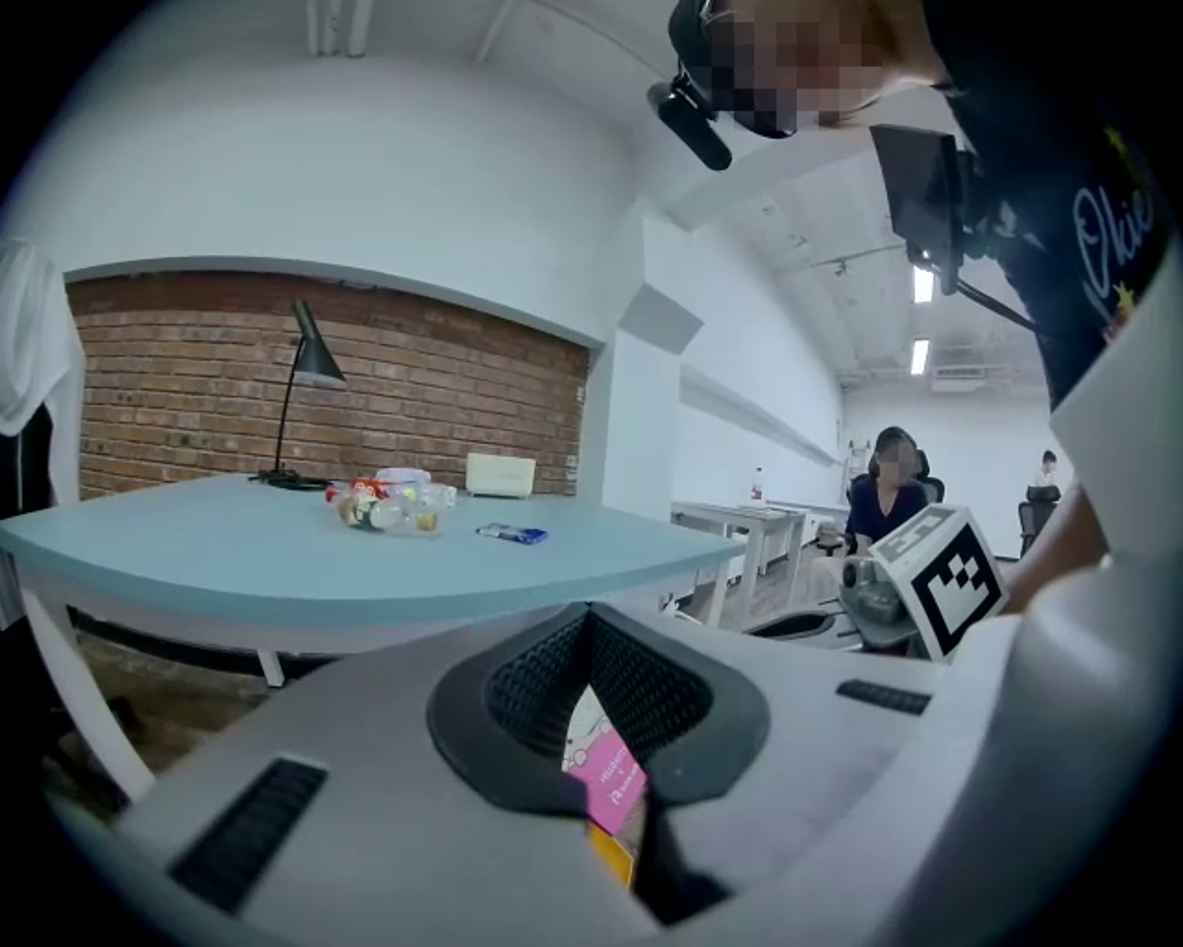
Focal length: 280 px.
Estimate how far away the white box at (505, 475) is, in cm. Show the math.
Actual size ≈ 19.7 cm
Edge pixels: (467, 473), (533, 478)
Size in the image = √((533 - 467)² + (478 - 473)²) = 66 px
Depth = focal length × actual size / size in the image = 280 × 19.7 / 66 = 83.6 cm
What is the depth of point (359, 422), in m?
0.743
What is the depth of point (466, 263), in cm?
77.0
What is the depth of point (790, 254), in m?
1.881
